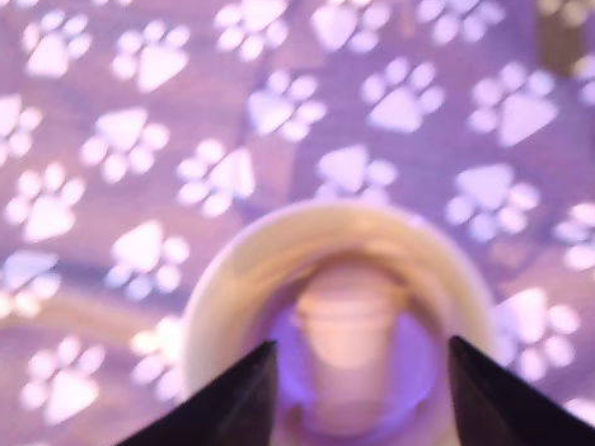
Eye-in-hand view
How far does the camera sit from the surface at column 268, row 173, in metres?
0.238m
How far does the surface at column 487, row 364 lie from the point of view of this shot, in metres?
0.112m
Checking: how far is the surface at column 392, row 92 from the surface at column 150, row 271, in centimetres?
12.3cm
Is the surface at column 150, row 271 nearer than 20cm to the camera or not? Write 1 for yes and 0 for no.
0
